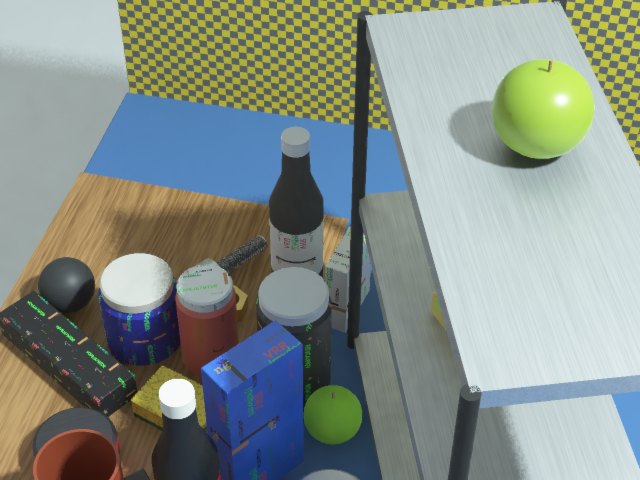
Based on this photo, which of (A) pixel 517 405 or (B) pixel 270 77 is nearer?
(A) pixel 517 405

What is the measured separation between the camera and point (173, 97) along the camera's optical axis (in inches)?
67.49

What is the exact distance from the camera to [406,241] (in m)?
1.149

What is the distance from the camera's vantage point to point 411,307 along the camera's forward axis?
1089 millimetres

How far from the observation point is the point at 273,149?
1.596 meters

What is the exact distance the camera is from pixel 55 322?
1330 mm

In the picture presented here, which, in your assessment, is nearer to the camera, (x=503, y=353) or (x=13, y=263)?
(x=503, y=353)

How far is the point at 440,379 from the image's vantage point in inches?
40.59

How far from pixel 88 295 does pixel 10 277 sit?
103.9 cm

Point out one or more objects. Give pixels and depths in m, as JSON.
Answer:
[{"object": "box", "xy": [67, 354], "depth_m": 1.298}, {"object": "bottle", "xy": [296, 208], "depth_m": 1.295}]

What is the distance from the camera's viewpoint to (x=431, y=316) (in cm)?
108.2

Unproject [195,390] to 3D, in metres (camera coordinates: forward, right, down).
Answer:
(1.273, -0.132, 0.159)

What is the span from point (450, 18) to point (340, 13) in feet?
1.724

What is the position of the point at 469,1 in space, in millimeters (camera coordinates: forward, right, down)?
(1497, 186, -297)

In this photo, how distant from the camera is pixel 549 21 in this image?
1.041 meters

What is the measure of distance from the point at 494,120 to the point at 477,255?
0.117 metres

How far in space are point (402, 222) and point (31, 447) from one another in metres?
0.455

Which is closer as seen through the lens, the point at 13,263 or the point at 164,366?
the point at 164,366
